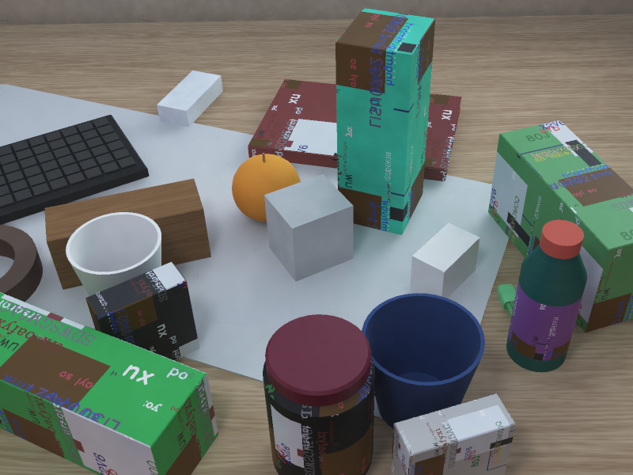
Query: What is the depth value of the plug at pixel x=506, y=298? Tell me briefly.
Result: About 0.701m.
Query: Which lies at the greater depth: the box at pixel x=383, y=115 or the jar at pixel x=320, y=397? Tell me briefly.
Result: The box is further away.
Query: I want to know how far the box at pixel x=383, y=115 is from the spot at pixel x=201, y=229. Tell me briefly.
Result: Looks like 0.201m.
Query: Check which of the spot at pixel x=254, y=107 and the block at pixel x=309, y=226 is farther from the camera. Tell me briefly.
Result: My answer is the spot at pixel x=254, y=107.
